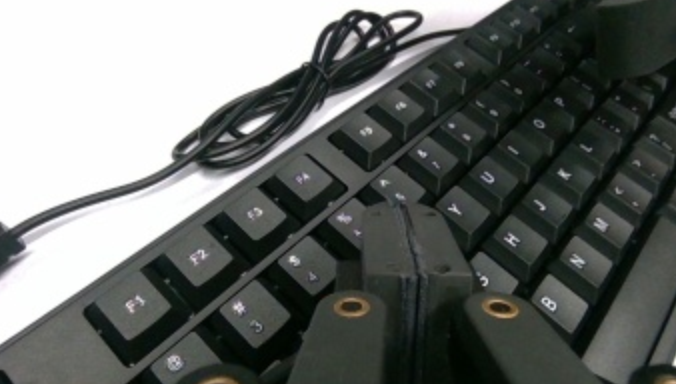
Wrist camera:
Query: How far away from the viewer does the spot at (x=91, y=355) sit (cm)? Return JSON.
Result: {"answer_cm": 10.2}
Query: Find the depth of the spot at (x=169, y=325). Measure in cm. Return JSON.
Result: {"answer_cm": 10.6}
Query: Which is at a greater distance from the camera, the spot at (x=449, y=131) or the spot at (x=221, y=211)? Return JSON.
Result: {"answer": "spot at (x=449, y=131)"}
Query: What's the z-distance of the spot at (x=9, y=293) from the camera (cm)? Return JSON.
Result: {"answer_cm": 12.7}
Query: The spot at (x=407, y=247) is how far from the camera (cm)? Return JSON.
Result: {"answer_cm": 8.6}
